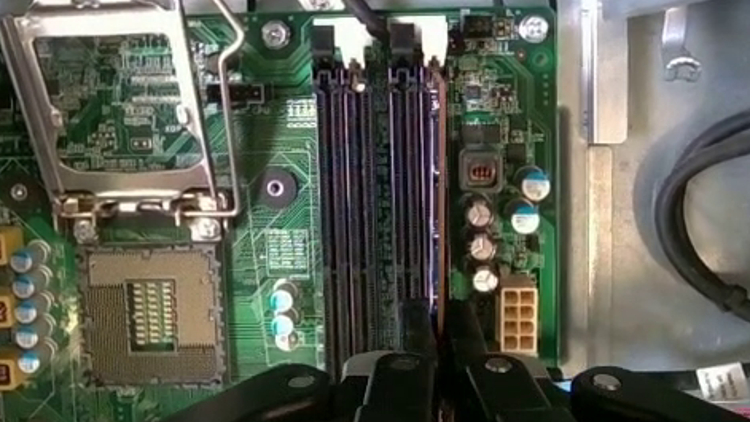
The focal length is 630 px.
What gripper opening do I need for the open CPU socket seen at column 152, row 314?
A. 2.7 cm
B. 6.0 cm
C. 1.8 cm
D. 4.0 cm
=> D.
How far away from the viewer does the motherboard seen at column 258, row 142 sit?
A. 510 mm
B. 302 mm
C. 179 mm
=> C.
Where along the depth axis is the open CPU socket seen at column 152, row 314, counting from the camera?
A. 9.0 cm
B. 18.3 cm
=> B.
